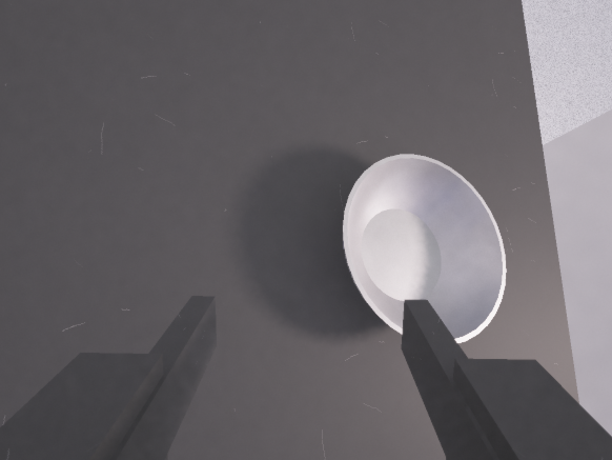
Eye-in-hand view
From where this photo was taken, how far away is the bowl at (424, 244)?
0.298m
Checking: how far is the spot at (423, 120) from my camera right now?
0.339m
Depth estimate for the spot at (407, 293), please.
0.281m
I'd like the distance from the camera to the spot at (260, 359).
0.238m
Check which of the spot at (203, 164) and the spot at (572, 237) is farther from the camera.
The spot at (572, 237)
Find out if the spot at (547, 144) is farther than 1m from the camera
No
Could you estimate how far the spot at (449, 233) is from the camera?
0.301m
